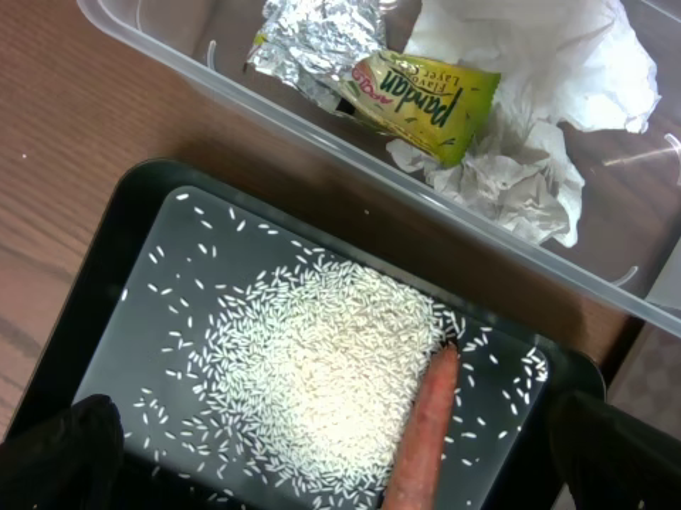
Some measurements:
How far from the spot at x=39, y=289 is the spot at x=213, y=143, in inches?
around 5.2 inches
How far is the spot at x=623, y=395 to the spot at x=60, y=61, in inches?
around 15.0 inches
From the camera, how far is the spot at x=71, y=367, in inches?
around 9.8 inches
